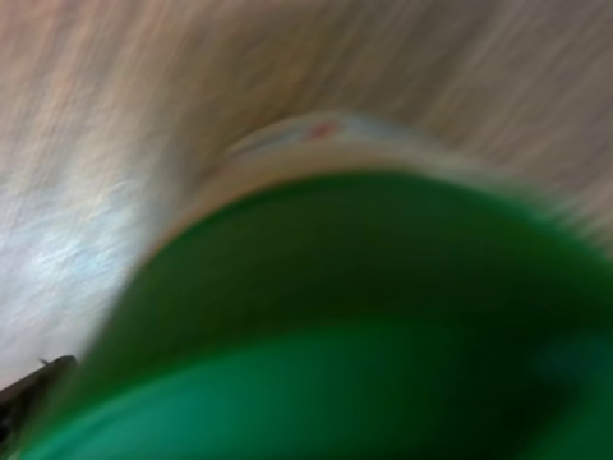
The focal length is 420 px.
Looking at this photo, what's the depth of point [529, 119], in cm? Round it. Digits only.

10

What's the distance from my viewpoint to point [91, 156], in cm? Round it. Digits only.

10

What distance is point [115, 65] from the camera at, in cm? Round it. Digits only.

9

Work out how far point [114, 51] is from the camera's viewpoint. I need it in cm. Round it. Digits only.

9

At what distance from the camera does point [455, 129] appear, in cm? Round it. Digits only.

10

In this picture, how far from the camera is point [36, 304], in cm? Round it. Digits only.

11

How much is the distance from point [96, 76] to point [529, 119], in cm? Round it. Digits only.

10

